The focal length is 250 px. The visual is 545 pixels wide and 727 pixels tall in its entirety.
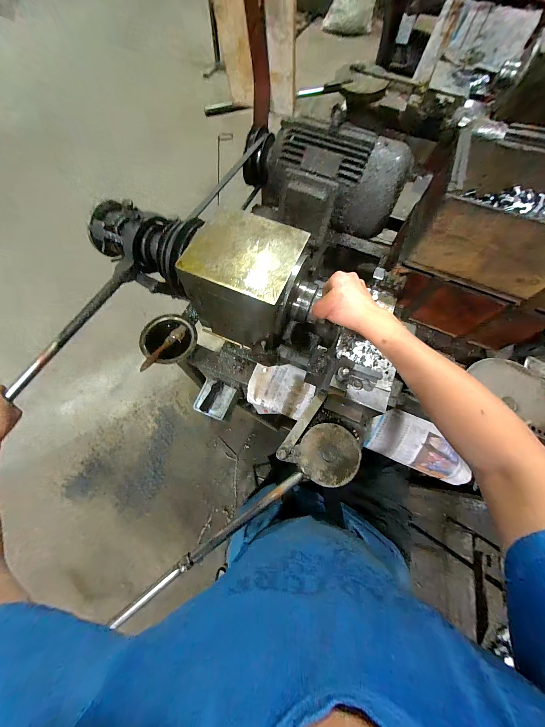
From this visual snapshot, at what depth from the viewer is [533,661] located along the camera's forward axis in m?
0.182

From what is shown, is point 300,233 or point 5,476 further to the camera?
point 5,476

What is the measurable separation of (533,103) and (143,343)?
133.5 cm

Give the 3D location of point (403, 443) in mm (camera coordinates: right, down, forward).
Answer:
(298, 182, 565)

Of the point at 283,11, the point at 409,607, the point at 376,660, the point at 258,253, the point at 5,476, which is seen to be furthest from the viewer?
the point at 5,476

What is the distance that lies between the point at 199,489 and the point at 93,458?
0.542 metres

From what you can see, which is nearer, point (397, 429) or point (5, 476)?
point (397, 429)

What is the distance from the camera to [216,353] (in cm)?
65.7

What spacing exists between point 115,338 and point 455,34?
116.55 inches

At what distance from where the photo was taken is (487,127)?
24.55 inches

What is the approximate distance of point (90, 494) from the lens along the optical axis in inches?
46.47

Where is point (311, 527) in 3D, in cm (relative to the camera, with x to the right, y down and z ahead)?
(6.4, 26.8, 40.5)

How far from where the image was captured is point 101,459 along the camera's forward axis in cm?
122.6

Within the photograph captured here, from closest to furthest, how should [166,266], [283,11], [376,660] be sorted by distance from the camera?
[376,660]
[166,266]
[283,11]

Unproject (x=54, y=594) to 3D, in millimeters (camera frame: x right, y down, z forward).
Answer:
(-900, 953, 1024)

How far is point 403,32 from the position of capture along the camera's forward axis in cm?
169.2

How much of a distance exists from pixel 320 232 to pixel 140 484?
132.7cm

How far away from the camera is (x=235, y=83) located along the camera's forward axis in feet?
2.268

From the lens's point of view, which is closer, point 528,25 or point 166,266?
point 166,266

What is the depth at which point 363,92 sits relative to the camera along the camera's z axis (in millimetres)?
941

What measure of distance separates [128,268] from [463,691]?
63.6 centimetres

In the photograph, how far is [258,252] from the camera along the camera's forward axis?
402 millimetres

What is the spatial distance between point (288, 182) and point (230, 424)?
1071 millimetres
